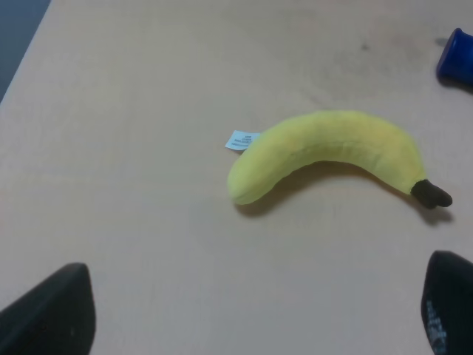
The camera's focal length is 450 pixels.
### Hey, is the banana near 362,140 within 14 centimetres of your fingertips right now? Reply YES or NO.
NO

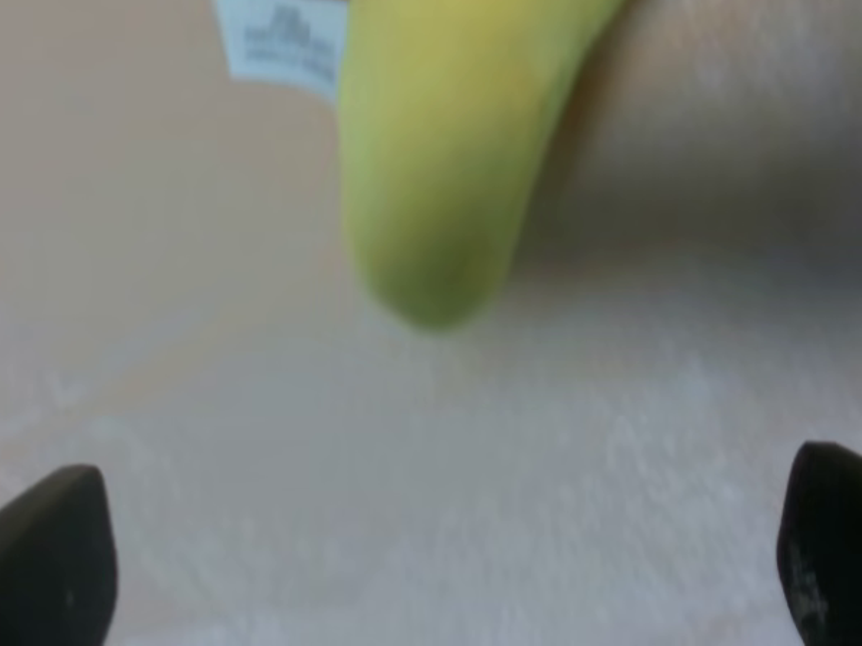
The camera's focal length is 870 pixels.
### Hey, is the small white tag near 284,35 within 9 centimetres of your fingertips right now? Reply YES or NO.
NO

